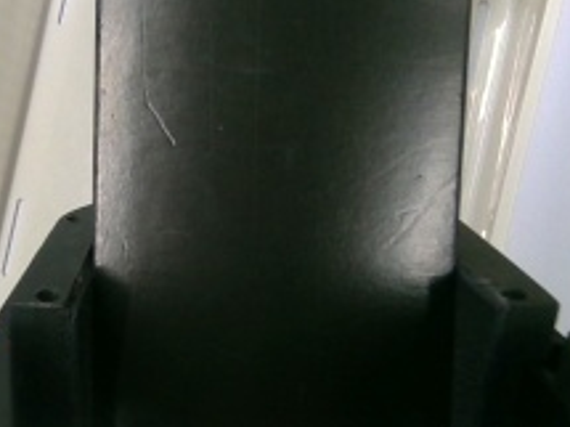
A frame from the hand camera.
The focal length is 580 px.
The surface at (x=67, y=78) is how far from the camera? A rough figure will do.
~0.24 m
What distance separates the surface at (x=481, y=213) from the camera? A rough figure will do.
~0.23 m
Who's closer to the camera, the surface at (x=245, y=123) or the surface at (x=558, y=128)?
the surface at (x=245, y=123)
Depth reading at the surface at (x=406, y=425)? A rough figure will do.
~0.08 m
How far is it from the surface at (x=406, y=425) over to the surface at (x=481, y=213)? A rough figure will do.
~0.17 m
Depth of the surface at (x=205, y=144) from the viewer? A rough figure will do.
~0.08 m
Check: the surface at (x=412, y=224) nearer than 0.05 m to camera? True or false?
false
